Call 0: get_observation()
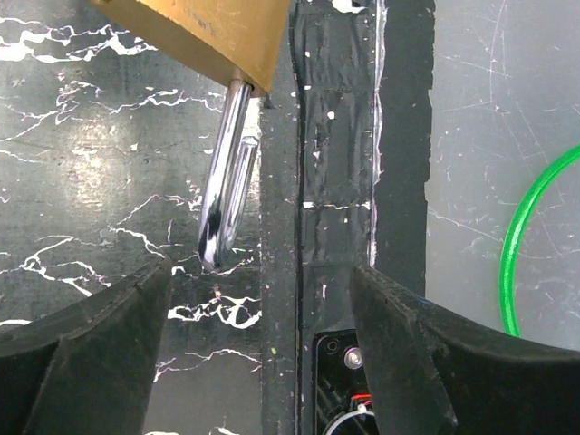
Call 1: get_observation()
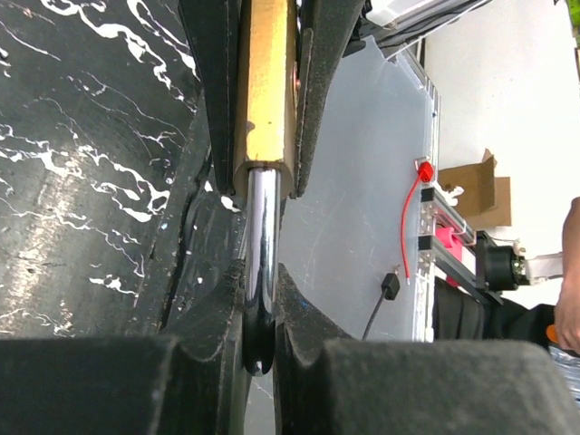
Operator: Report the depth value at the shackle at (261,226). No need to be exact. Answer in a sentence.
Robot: The range from the camera to the shackle at (261,226) is 9cm.
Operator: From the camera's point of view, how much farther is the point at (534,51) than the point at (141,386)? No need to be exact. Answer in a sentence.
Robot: Compared with the point at (141,386), the point at (534,51) is farther from the lens by 244cm.
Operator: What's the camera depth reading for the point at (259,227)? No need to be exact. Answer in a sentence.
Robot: The distance from the camera to the point at (259,227) is 9cm.
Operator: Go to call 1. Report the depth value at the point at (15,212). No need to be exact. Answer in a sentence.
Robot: The point at (15,212) appears at a camera distance of 27cm.
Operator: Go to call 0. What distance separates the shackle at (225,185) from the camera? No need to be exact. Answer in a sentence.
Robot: The shackle at (225,185) has a depth from the camera of 12cm.
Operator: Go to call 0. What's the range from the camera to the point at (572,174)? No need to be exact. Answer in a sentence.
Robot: The point at (572,174) is at a depth of 41cm.
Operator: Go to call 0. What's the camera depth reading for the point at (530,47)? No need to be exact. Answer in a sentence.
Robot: Judging by eye, the point at (530,47) is 38cm from the camera.
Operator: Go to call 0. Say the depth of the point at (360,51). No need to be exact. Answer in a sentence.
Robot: Judging by eye, the point at (360,51) is 33cm from the camera.
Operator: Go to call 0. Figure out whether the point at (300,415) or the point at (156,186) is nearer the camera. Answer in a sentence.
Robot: Weighing the point at (156,186) against the point at (300,415) for camera distance, the nearer is the point at (156,186).
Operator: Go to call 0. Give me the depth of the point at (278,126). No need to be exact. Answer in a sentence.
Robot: Judging by eye, the point at (278,126) is 32cm from the camera.
